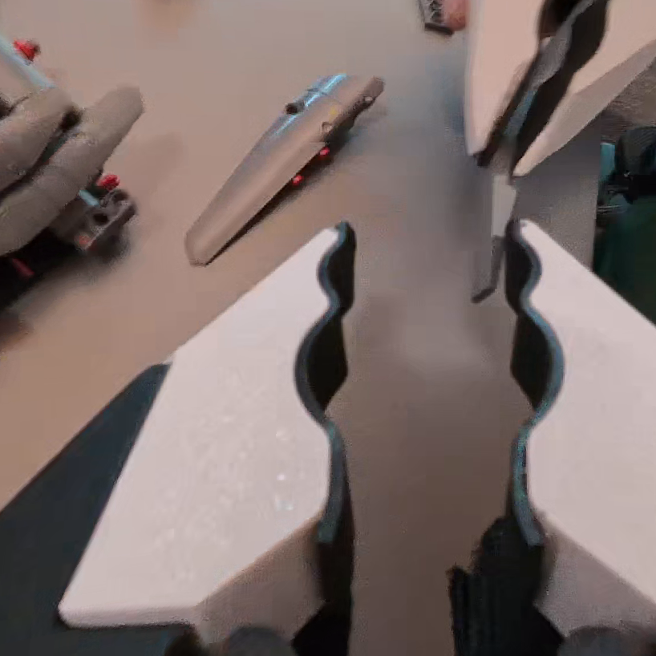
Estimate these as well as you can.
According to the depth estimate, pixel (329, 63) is twenty-eight centimetres from the camera.
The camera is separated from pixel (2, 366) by twenty centimetres.
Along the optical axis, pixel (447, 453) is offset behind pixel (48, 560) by fourteen centimetres.
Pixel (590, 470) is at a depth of seven centimetres.
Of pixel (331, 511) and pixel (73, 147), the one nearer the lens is pixel (331, 511).
